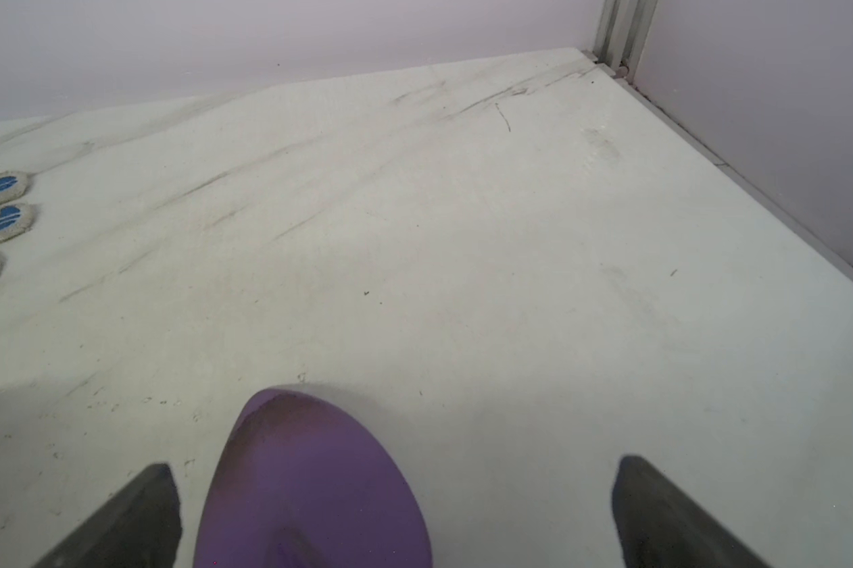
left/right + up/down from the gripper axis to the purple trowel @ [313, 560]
21 mm to the left, 39 mm down
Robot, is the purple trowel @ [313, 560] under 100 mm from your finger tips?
Yes
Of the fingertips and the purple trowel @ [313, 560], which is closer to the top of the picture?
The fingertips
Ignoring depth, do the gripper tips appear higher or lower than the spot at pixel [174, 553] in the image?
Higher
